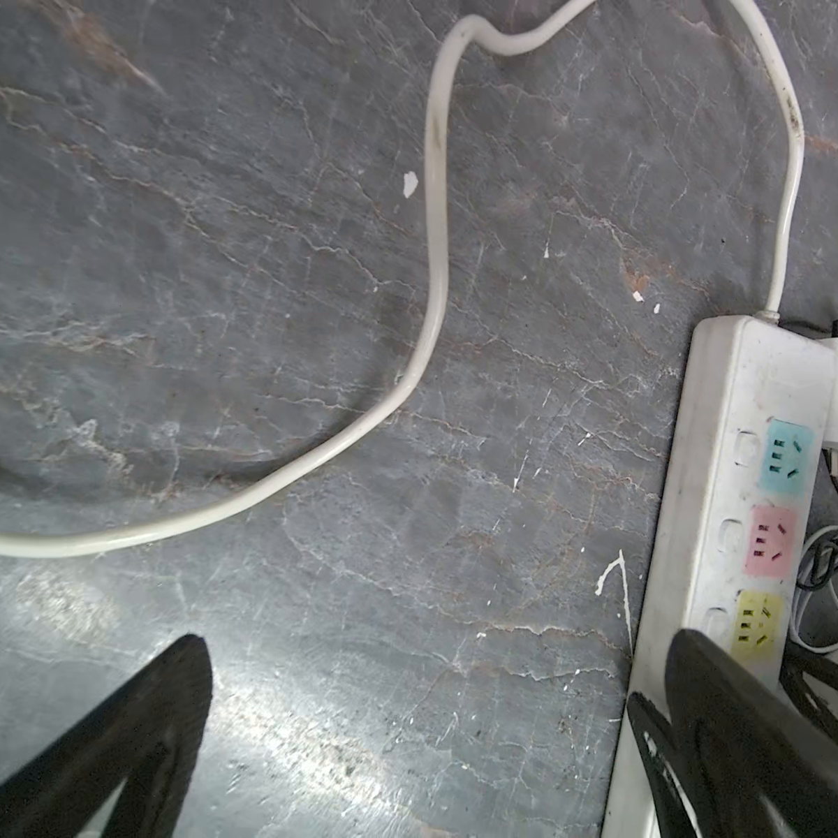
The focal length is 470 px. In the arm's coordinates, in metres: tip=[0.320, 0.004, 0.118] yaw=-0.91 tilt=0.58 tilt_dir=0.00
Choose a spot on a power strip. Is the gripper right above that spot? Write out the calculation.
Power strip: at (760, 376)
Where the gripper would land: (339, 523)
Offset right in the picture ≈ 0.212 m
Offset up in the picture ≈ 0.058 m
Picture right, in the arm's axes = (cos(yaw), sin(yaw)) = (cos(-0.91), sin(-0.91)) = (0.614, -0.790)
Picture up, in the arm's axes = (-sin(yaw), cos(yaw)) = (0.790, 0.614)
Move = offset right · picture right + offset up · picture up = 0.212 · (0.614, -0.790) + 0.058 · (0.790, 0.614) = (0.176, -0.132) m
New position = tip + move = (0.320, 0.004) + (0.176, -0.132) = (0.496, -0.128) m
Length of the move = √(0.176² + (-0.132)²) = 0.220 m
Lined up (within 0.02 m)? 0.220 ≥ 0.02, so no
